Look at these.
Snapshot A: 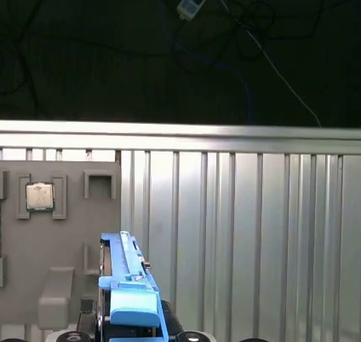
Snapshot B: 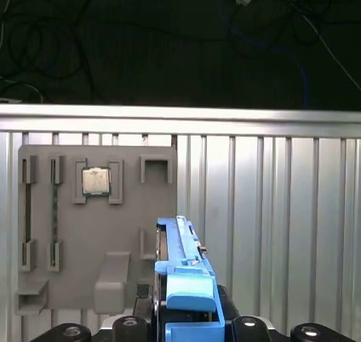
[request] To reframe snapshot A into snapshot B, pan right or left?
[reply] left
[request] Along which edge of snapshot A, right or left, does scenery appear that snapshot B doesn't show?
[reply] right
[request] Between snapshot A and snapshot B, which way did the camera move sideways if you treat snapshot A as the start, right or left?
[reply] left
